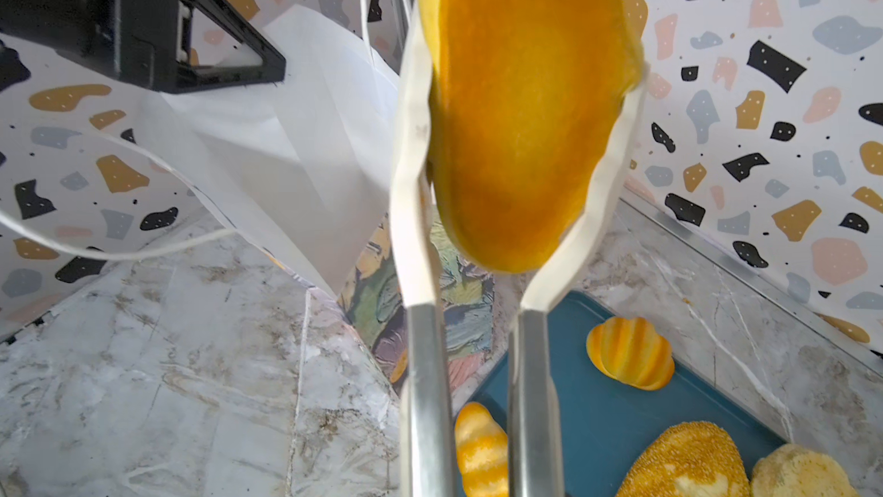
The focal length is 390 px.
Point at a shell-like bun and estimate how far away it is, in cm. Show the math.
Pixel: (631, 353)
Opposite edges: (619, 381), (646, 320)
Size in pixels = sqrt((646 - 619)**2 + (381 - 320)**2) = 67 px
Physical size ~ 6.7 cm
Depth = focal length * physical size / size in pixels = 390 * 6.7 / 67 = 39.0 cm
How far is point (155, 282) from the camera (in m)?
0.476
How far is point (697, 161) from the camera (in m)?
0.489
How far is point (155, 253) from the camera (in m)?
0.493
